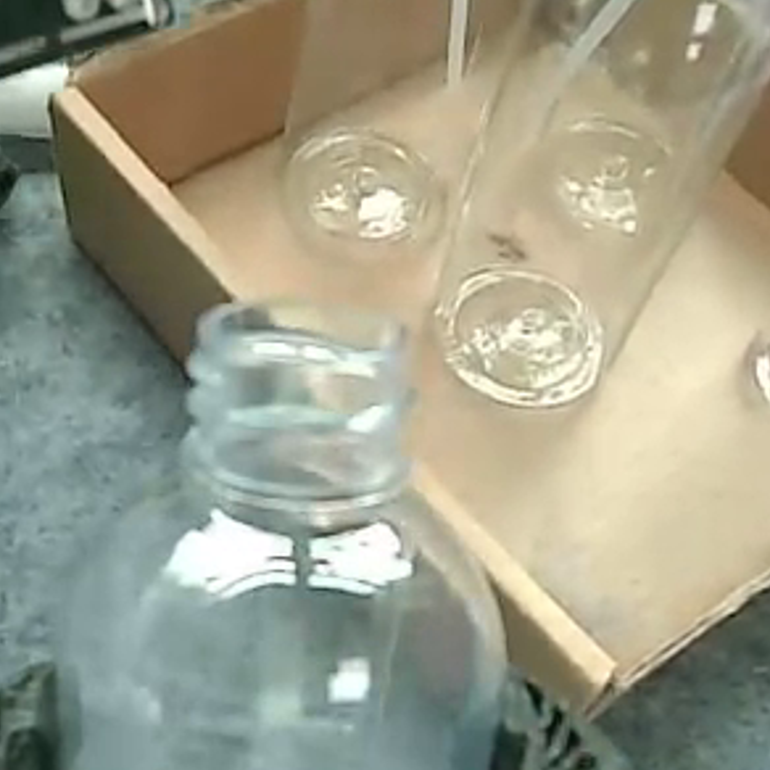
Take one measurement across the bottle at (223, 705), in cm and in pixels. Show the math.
Physical span ~ 4.4 cm
Opposite edges: (64, 704), (499, 707)
Span in pixels = sqrt((499 - 64)**2 + (707 - 704)**2) = 435 px
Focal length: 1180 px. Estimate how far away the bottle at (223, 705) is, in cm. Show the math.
Depth = focal length * physical span / span in pixels = 1180 * 4.4 / 435 = 11.9 cm
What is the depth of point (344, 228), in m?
0.269
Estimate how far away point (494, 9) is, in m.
0.230
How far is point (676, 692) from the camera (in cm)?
22.6
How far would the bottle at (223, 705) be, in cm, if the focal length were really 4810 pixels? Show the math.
Depth = focal length * physical span / span in pixels = 4810 * 4.4 / 435 = 48.7 cm
